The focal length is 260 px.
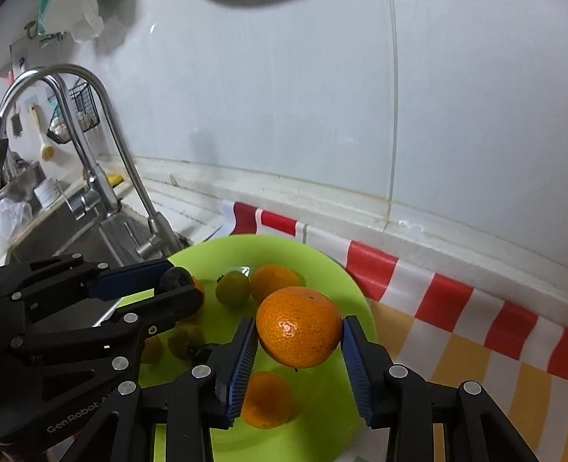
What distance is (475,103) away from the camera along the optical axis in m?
0.106

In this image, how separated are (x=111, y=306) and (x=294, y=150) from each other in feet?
0.897

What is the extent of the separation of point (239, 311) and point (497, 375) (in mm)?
208

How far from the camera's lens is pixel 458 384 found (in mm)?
121

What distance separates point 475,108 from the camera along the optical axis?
0.354 feet

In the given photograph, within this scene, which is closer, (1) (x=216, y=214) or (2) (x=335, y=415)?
(2) (x=335, y=415)

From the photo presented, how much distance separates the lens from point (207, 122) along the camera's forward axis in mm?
263

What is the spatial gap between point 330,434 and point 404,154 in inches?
7.11

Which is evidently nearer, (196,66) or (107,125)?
(196,66)

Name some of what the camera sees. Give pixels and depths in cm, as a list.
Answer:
- cloth (484,313): 14.5 cm

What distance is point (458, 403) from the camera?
0.173ft

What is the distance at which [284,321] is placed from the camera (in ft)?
0.341

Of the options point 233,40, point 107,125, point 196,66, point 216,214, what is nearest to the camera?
point 233,40

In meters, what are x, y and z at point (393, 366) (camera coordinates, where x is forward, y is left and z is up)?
(0.073, -0.037, -0.045)

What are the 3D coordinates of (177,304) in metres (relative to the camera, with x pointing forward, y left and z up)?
(0.130, 0.059, -0.039)

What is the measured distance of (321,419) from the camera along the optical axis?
0.115 metres

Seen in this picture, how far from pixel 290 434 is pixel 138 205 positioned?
43.1 cm

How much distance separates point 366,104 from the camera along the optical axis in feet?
0.505
